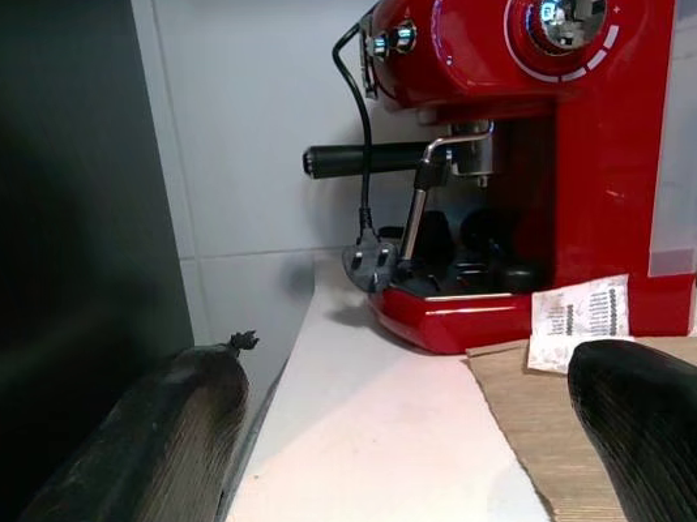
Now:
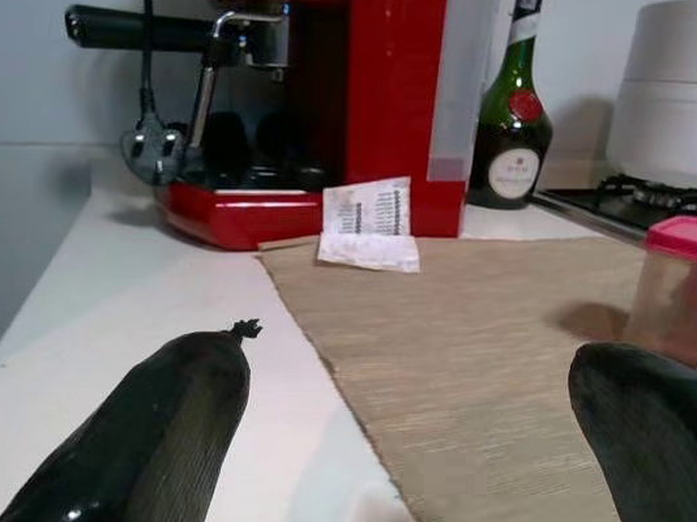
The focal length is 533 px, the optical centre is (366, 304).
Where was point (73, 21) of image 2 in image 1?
[309, 160]
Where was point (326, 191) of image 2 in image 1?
[535, 295]
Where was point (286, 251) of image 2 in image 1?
[494, 356]
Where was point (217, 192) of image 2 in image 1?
[427, 299]
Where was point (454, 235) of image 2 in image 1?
[684, 333]
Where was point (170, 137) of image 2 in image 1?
[385, 250]
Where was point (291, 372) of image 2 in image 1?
[507, 508]
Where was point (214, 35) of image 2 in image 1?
[425, 161]
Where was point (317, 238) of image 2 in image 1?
[526, 342]
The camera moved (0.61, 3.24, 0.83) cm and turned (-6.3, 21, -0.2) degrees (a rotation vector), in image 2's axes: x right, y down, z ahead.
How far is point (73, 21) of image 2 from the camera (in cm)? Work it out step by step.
Match in image 1: (309, 160)
Lens distortion: small
Corrected for the turn = (309, 160) rotated by (6.3, -21, 0.2) degrees = (87, 72)
Shift in y = 72 − 21 = 51 px
Pixels from centre = 72 − 304 = -232 px
Depth = (focal length × move down − pixels from centre × move ahead) / shift = (533 × 3.24 − (-232) × 0.83) / 51 = (1726.92 − (-192.56)) / 51 = 1919.48 / 51 = 37.6 cm
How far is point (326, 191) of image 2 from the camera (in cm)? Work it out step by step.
Match in image 1: (535, 295)
Lens distortion: small
Corrected for the turn = (535, 295) rotated by (6.3, -21, 0.2) degrees = (335, 237)
Shift in y = 237 − 191 = 46 px
Pixels from centre = 237 − 304 = -67 px
Depth = (focal length × move down − pixels from centre × move ahead) / shift = (533 × 3.24 − (-67) × 0.83) / 46 = (1726.92 − (-55.61)) / 46 = 1782.53 / 46 = 38.8 cm
